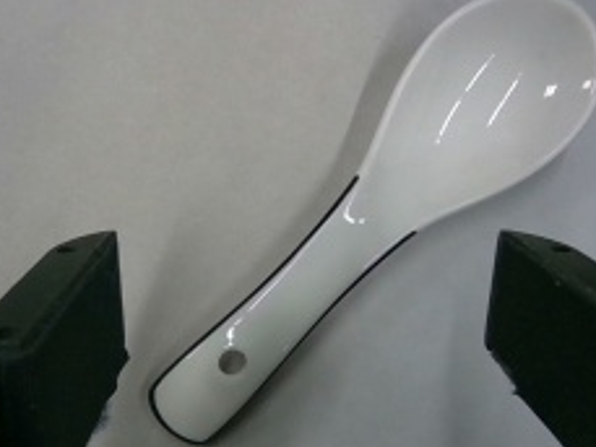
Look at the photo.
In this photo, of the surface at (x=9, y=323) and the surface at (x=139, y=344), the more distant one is the surface at (x=139, y=344).
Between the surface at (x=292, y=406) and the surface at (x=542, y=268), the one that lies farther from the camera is the surface at (x=292, y=406).
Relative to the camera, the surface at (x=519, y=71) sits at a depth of 5.9 inches.
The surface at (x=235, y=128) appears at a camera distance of 5.5 inches.
